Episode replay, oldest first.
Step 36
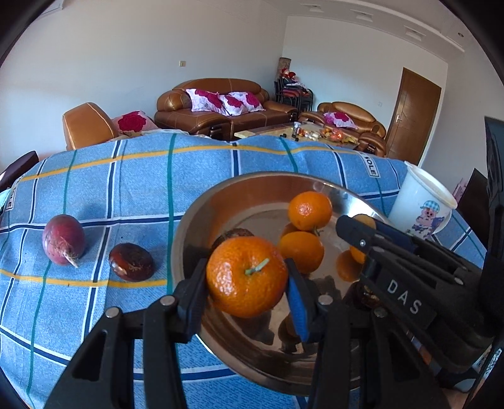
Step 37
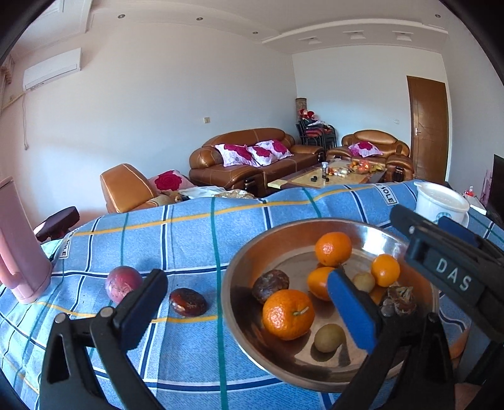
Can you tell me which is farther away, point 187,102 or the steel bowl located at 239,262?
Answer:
My answer is point 187,102.
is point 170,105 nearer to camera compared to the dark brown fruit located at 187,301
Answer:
no
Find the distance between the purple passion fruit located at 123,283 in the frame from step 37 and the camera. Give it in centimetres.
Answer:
Roughly 18.1 centimeters.
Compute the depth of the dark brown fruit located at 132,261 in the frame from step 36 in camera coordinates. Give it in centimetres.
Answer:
The depth is 12.9 centimeters.
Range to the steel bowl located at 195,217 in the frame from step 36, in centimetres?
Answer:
16.2 centimeters.
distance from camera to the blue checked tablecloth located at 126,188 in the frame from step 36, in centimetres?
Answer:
Approximately 19.4 centimeters.
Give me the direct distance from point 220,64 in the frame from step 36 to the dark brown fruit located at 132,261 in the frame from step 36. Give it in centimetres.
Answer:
It comes to 328.0 centimeters.
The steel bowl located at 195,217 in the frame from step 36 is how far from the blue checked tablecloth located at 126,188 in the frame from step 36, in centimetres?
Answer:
Estimated: 10.8 centimeters.
